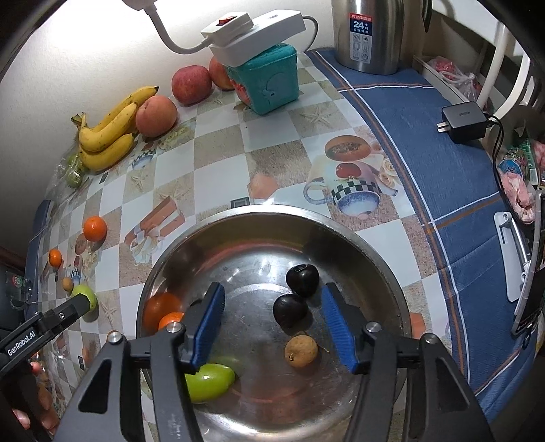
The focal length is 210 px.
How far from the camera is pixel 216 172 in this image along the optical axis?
22.7 cm

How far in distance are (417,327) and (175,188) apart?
0.984ft

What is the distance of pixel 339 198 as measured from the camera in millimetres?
190

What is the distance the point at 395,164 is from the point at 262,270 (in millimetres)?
181

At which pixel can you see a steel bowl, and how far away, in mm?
(341, 235), 147 mm

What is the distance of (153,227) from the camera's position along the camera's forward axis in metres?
0.22

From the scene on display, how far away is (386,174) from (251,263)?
163 millimetres

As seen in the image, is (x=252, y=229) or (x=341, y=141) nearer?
(x=252, y=229)

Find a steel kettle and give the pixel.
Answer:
(371, 34)

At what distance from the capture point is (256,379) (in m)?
0.15

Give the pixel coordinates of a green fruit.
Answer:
(209, 381)

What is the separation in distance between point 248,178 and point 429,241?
0.20 m

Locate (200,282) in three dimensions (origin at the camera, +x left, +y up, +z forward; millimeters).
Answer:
(68, -46, 190)

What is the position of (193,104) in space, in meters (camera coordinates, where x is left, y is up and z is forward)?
(0.136, 0.228, 0.299)

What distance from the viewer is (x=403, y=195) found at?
0.18 meters

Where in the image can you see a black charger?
(463, 122)

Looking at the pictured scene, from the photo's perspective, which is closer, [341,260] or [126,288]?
[341,260]

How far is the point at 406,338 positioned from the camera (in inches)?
2.68

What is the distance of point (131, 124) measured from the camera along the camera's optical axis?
10.70 inches

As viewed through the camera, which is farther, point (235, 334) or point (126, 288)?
point (126, 288)

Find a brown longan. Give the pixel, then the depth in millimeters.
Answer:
[300, 351], 135 millimeters

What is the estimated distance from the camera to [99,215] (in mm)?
260

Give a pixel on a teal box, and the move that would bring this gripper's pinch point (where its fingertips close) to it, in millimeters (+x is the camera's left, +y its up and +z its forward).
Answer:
[269, 82], offset (3, 219, 73)
